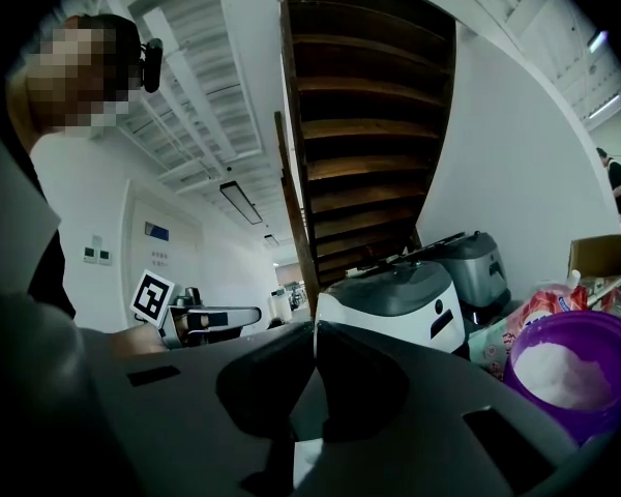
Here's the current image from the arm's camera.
| 3D dist the point at (256, 235) to the wooden staircase at pixel (359, 117) | 374.5 centimeters. |
| the wooden staircase at pixel (359, 117) camera distance | 87.3 centimeters. |
| the point at (194, 143)–the point at (353, 260) distance | 205.4 centimeters. |
| the point at (256, 235) vs the point at (353, 260) nearer | The point at (353, 260). |
| distance between the point at (373, 120) and the point at (365, 170) | 37.0 centimeters. |
